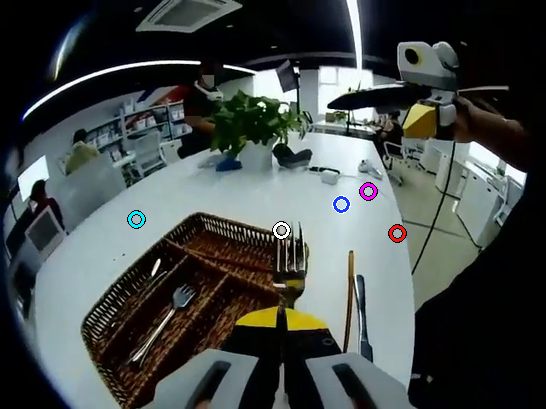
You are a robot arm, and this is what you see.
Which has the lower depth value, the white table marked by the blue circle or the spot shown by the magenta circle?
It's the white table marked by the blue circle.

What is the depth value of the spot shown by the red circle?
36.0 cm from the camera.

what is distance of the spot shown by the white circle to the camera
Close to 38.2 cm.

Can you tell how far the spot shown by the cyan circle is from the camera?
I'd say 43.3 cm.

